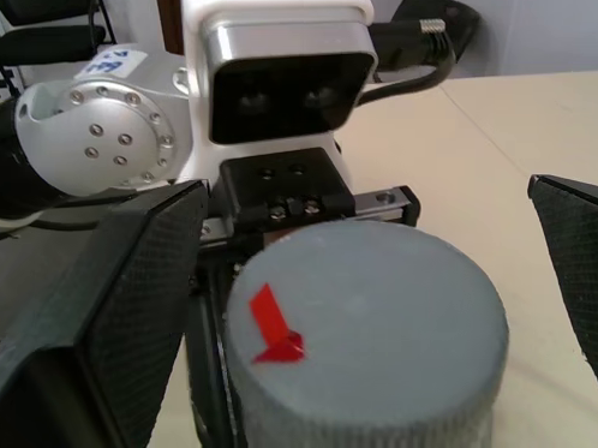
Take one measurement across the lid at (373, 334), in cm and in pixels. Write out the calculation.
Real size: about 4.6 cm
Edges: (223, 334), (508, 334)
Size in the image = 508 - 223 = 285 px
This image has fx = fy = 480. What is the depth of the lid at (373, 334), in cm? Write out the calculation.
Depth = focal length * real size / size in the image = 480 * 4.6 / 285 = 7.7 cm
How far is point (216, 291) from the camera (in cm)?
12.7
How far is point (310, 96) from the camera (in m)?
0.127
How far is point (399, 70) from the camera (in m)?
0.149
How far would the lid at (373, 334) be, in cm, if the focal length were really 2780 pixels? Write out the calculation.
Depth = focal length * real size / size in the image = 2780 * 4.6 / 285 = 44.9 cm
